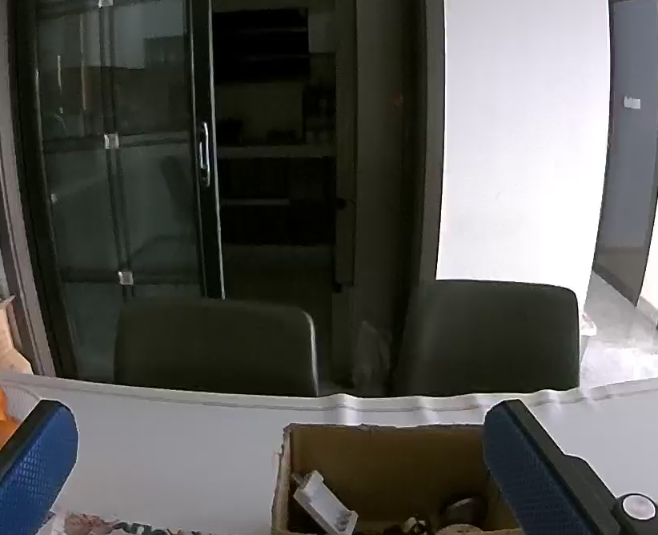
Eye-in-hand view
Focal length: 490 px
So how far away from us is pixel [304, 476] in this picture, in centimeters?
49.8 centimeters
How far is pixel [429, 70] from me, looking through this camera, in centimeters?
137.2 centimeters
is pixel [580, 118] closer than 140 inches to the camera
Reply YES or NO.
YES
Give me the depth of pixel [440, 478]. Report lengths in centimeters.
49.6 centimeters
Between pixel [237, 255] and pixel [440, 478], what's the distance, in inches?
122.1 inches
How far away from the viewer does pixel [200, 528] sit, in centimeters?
50.9 centimeters
